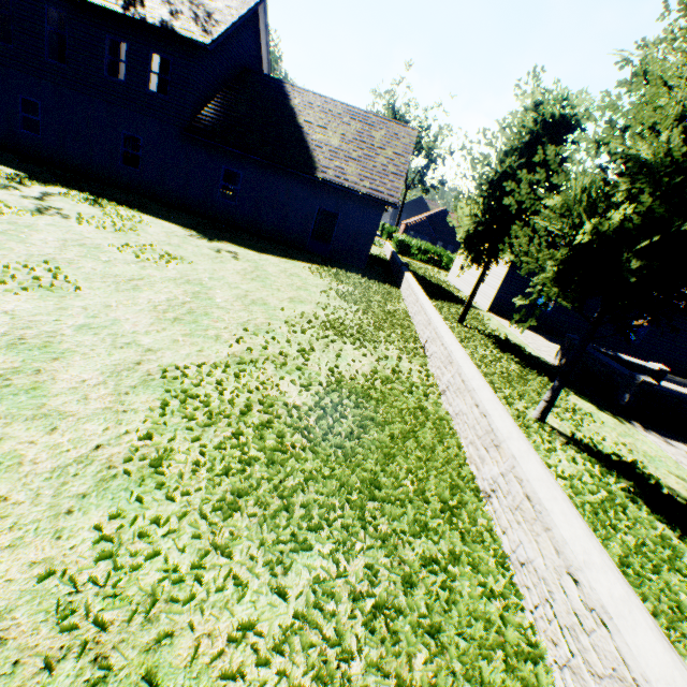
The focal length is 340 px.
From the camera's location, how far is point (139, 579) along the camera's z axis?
2162mm

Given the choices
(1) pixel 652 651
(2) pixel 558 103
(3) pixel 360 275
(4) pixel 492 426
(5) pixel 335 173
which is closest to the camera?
(1) pixel 652 651

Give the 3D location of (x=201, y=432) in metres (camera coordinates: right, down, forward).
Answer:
(-1.49, 0.93, 3.60)

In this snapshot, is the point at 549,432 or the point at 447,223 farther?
the point at 447,223

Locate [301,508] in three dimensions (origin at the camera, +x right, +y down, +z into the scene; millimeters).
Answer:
(-386, 1499, 3125)

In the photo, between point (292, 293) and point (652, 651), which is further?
point (292, 293)

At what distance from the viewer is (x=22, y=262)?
5.91 metres

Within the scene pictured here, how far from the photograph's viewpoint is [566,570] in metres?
2.63

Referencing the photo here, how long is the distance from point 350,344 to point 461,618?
5224 mm

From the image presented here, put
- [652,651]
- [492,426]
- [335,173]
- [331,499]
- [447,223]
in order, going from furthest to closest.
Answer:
[447,223] → [335,173] → [492,426] → [331,499] → [652,651]

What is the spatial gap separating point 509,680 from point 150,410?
3743mm

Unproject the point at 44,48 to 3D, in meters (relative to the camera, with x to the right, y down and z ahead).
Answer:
(-13.52, -13.33, 15.54)

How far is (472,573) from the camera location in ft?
9.82

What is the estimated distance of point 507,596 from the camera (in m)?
2.94

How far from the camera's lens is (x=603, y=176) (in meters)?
5.89

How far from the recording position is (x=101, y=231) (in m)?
9.12

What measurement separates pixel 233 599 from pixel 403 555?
57.4 inches

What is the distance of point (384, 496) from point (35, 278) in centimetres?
624

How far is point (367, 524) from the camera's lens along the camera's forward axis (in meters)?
3.15

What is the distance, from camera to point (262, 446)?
11.8ft

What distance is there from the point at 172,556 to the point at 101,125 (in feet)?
69.4

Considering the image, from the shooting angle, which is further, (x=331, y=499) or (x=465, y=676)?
(x=331, y=499)

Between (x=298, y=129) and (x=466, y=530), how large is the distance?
64.2 ft
